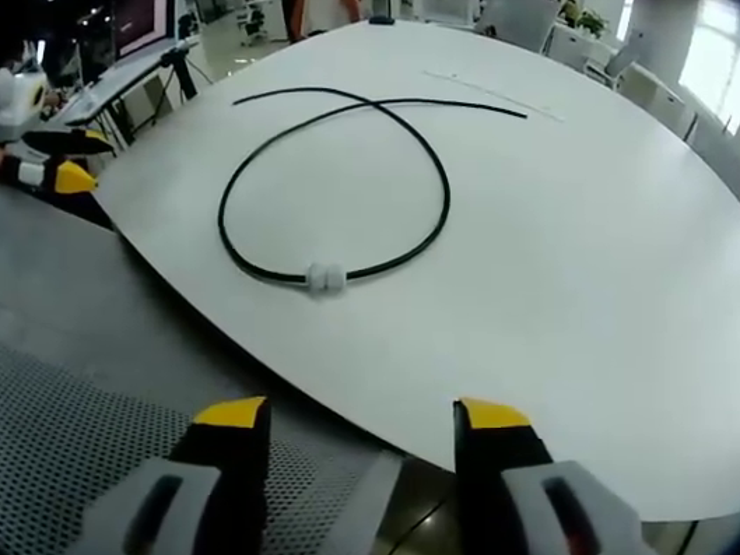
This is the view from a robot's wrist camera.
Relative to the camera, pixel (224, 238) sits at a depth of 27.3 cm.
Of pixel (381, 197) and pixel (246, 373), the one with the larger depth is pixel (381, 197).
Looking through the camera, pixel (621, 278) is about 24.5 cm away.
The image puts pixel (577, 202) at a depth of 30.2 cm.
